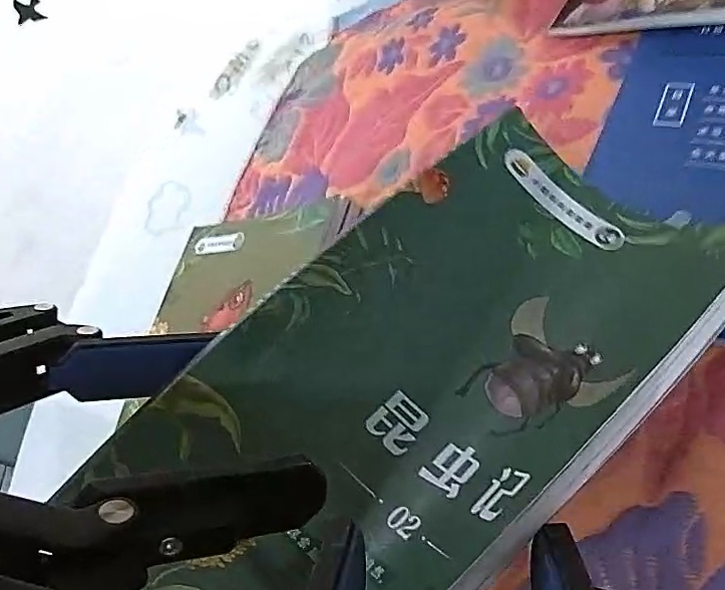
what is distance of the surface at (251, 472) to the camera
129 mm

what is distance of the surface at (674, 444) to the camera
180 mm

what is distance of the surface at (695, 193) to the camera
215 mm

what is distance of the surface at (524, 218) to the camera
209 mm

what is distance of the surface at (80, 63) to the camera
1472 mm

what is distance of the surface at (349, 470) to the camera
174 mm

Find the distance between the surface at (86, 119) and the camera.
1489 mm

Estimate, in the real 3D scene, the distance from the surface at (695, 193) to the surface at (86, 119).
1599 mm

